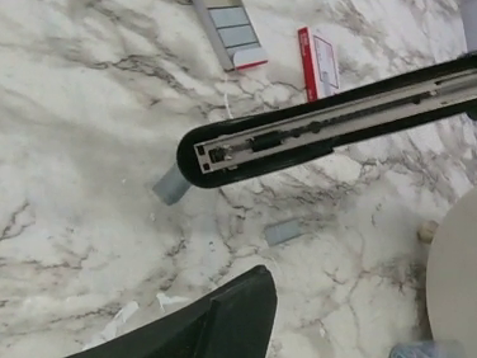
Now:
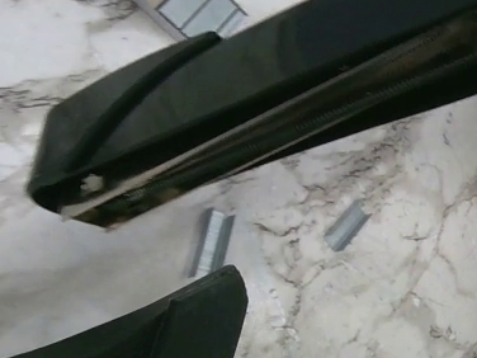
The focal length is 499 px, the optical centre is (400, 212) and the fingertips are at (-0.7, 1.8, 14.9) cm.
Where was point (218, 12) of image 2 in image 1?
[244, 35]
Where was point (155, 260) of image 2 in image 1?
[133, 160]
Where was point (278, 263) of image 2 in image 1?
[223, 225]
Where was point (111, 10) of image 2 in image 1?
out of view
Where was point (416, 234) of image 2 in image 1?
[335, 276]
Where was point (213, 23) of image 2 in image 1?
[238, 39]
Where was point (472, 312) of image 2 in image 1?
out of view
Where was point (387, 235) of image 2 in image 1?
[312, 261]
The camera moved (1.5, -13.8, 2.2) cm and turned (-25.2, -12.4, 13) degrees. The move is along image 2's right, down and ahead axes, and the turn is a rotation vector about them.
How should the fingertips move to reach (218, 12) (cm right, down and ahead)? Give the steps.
In image 1: (244, 35)
Lens distortion: small
With the camera's turn undone = (244, 35) rotated by (25.2, 12.4, -13) degrees = (258, -214)
Disparity in y = -214 - 12 = -226 px
Pixels from centre = -214 - 212 = -426 px
Depth = (focal length * move down - pixels from centre * move ahead) / disparity = (499 * (-13.8) - (-426) * 2.2) / (-226) = (-6886.2 - (-937.2)) / (-226) = -5949 / (-226) = 26.3 cm
Right of the camera = (x - centre x) * depth / focal length = (218 - 400) * 26.3 / 499 = -9.6 cm
Down from the camera = (y - centre y) * depth / focal length = (12 - 212) * 26.3 / 499 = -10.5 cm
Offset = (right, down, depth) - fingertips = (-9.6, -10.5, 26.3) - (-0.7, 1.8, 14.9) = (-8.9, -12.3, 11.4) cm
Between the fingers? no
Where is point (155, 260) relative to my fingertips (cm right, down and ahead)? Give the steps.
In image 1: (133, 160)
Lens distortion: small
With the camera's turn undone = (133, 160) rotated by (25.2, 12.4, -13) degrees = (206, -14)
Disparity in y = -14 - 260 = -274 px
Pixels from centre = -14 - 212 = -226 px
Depth = (focal length * move down - pixels from centre * move ahead) / disparity = (499 * (-13.8) - (-226) * 2.2) / (-274) = (-6886.2 - (-497.2)) / (-274) = -6389 / (-274) = 23.3 cm
Right of the camera = (x - centre x) * depth / focal length = (155 - 400) * 23.3 / 499 = -11.4 cm
Down from the camera = (y - centre y) * depth / focal length = (260 - 212) * 23.3 / 499 = 2.2 cm
Offset = (right, down, depth) - fingertips = (-11.4, 2.2, 23.3) - (-0.7, 1.8, 14.9) = (-10.7, 0.4, 8.4) cm
Between the fingers? no
